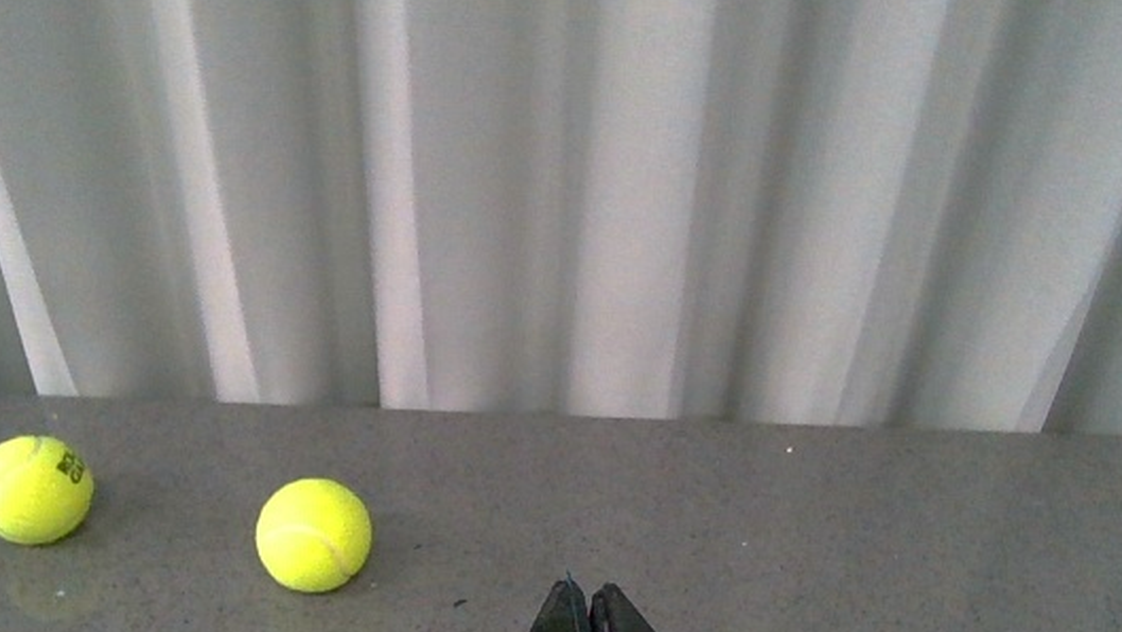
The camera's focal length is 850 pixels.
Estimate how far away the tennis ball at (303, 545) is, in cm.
48.8
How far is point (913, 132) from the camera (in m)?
0.576
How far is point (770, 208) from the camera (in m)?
0.635
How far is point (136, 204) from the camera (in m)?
0.651
